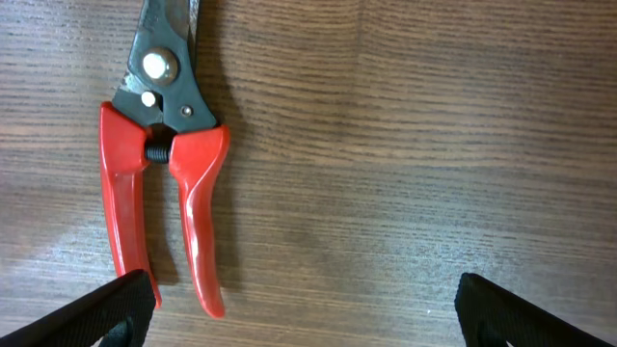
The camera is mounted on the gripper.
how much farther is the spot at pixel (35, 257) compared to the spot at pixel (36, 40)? Along the optical axis, the spot at pixel (35, 257) is offset behind the spot at pixel (36, 40) by 3.2 cm.
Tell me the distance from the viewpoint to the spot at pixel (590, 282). The estimated depth of the spot at pixel (590, 282) from the camera is 16.0 cm.
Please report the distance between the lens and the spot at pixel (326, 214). The range from the camera to the spot at pixel (326, 214) is 14.8 cm.
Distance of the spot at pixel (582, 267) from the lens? The estimated depth of the spot at pixel (582, 267) from the camera is 15.7 cm.
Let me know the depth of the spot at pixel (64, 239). The camera depth at the spot at pixel (64, 239) is 15.2 cm.
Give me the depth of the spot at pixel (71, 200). The camera sees the spot at pixel (71, 200) at a depth of 14.6 cm.
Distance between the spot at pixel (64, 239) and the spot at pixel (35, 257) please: The distance from the spot at pixel (64, 239) to the spot at pixel (35, 257) is 2.0 cm.
